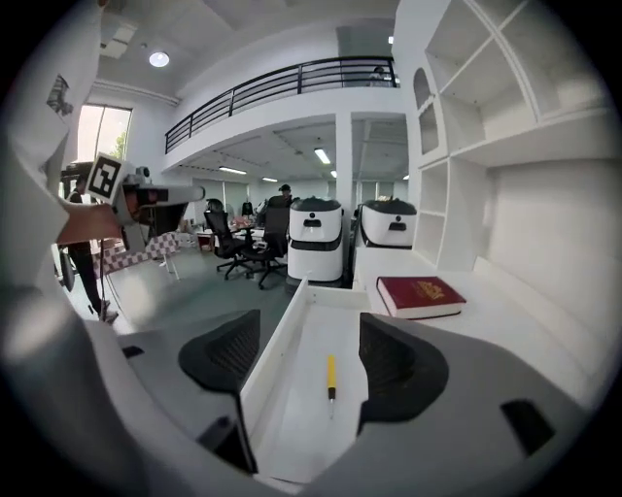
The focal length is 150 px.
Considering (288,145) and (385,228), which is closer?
(385,228)

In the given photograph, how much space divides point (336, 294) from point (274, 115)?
2.645 meters

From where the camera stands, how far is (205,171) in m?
4.540

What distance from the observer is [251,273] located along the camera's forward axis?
6.552 feet

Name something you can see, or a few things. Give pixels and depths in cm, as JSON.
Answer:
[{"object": "screwdriver", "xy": [330, 380], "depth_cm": 26.5}, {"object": "drawer", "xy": [274, 348], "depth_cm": 27.9}]

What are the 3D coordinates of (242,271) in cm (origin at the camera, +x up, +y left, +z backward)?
(-44.4, 110.7, -223.2)

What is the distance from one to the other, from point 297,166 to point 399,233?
4206mm

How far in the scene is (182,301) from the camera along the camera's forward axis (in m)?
1.386

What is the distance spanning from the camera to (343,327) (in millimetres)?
442

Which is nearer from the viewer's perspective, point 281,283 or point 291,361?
point 291,361

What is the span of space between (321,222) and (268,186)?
4.556 meters

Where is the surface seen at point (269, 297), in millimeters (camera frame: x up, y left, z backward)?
(-617, 473, -1598)

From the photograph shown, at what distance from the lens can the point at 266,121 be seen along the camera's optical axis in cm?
189.6

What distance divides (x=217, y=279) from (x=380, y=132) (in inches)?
148.79

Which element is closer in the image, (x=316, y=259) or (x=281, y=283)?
(x=316, y=259)

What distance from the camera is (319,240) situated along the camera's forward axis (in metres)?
1.378

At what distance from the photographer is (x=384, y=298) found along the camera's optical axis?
1.242 feet

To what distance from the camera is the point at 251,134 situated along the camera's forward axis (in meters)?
2.178
